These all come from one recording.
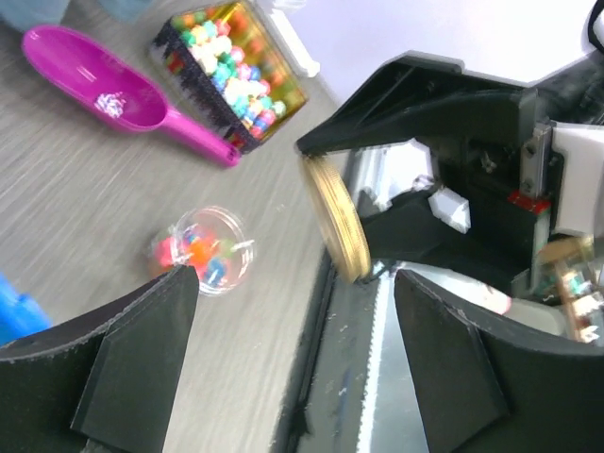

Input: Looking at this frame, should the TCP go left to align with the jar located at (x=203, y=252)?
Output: Yes
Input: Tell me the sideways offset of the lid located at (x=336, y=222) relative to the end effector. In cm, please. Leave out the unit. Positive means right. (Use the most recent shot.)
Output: 2.1
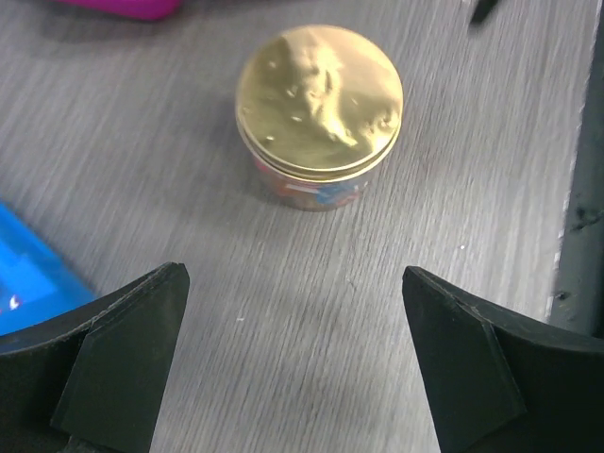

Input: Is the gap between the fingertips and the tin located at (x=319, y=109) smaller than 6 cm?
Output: No
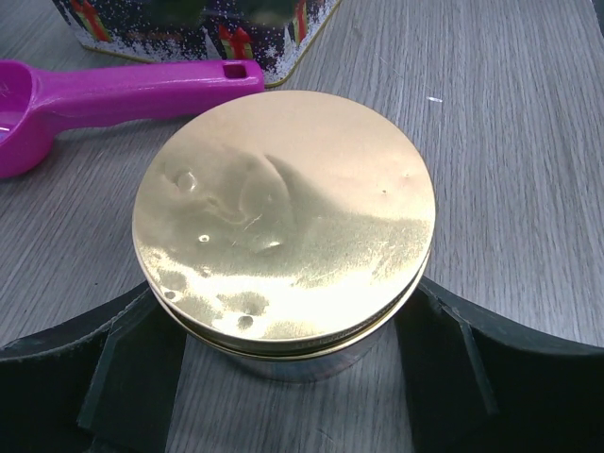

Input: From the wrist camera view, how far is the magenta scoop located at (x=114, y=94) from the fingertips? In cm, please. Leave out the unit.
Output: 12.8
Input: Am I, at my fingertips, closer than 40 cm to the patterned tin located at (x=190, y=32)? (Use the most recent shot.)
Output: Yes
